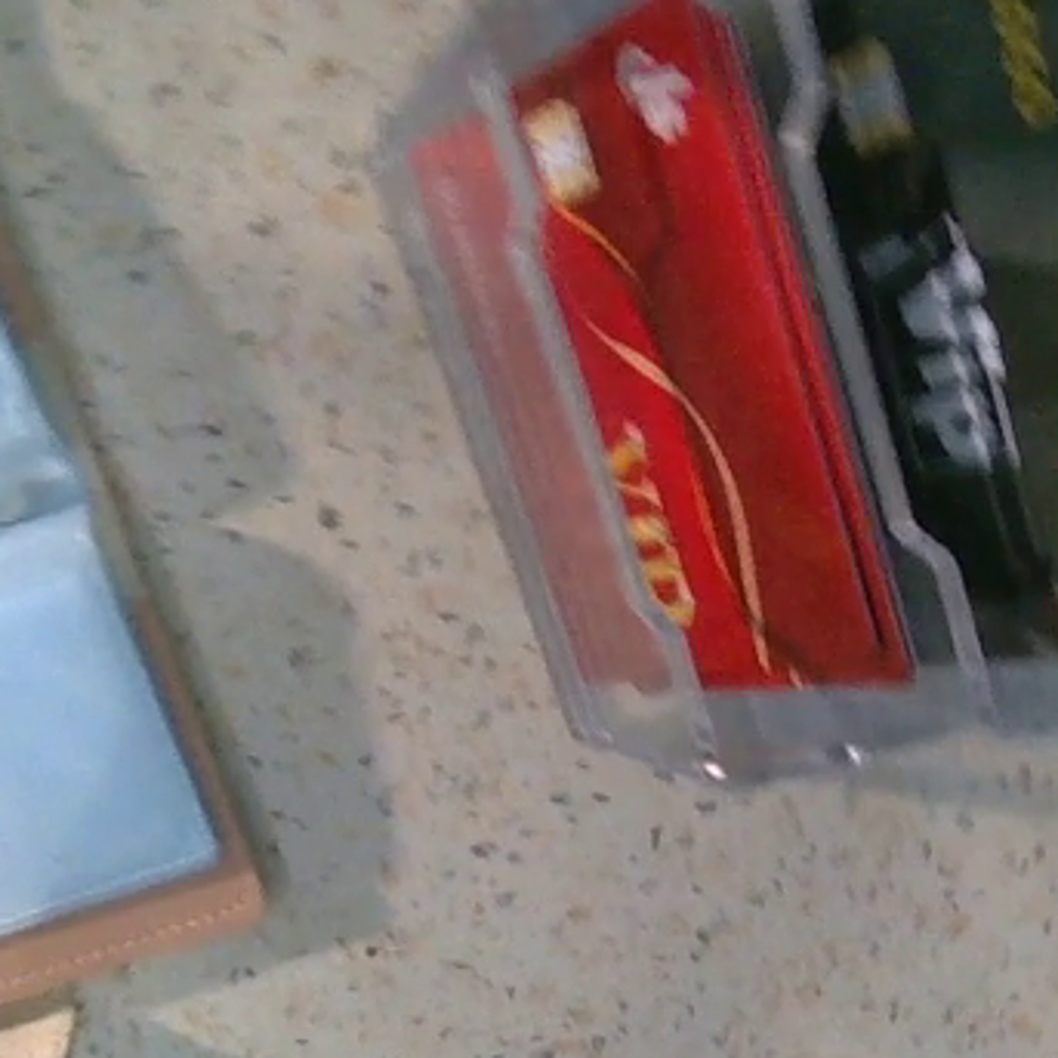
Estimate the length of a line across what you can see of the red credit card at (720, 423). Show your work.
Real span ~ 8.6 cm
Endpoints: (606, 30), (796, 681)
Span in the image = sqrt((796 - 606)**2 + (681 - 30)**2) = 678 px
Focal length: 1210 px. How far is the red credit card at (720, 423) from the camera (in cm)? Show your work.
Depth = focal length * real span / span in the image = 1210 * 8.6 / 678 = 15.3 cm
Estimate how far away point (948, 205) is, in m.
0.144
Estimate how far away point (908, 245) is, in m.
0.149
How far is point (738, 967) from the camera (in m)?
0.218
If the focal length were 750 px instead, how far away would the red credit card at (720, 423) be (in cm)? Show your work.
Depth = focal length * real span / span in the image = 750 * 8.6 / 678 = 9.5 cm
